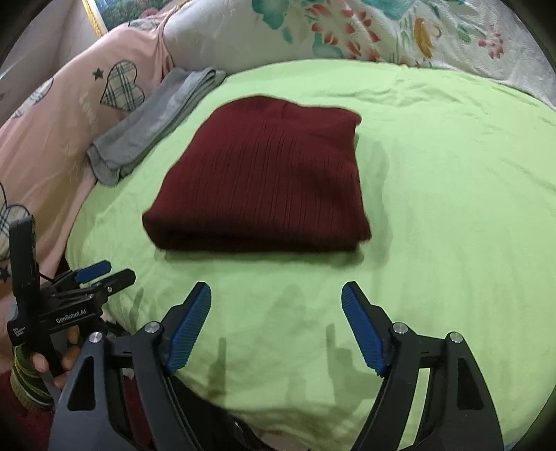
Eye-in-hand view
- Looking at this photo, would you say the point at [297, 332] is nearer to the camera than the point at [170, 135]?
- yep
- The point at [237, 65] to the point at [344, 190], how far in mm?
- approx. 654mm
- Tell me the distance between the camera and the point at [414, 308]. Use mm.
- approx. 127mm
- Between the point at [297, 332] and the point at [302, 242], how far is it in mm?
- approx. 75mm
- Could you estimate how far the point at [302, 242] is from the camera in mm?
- approx. 180mm
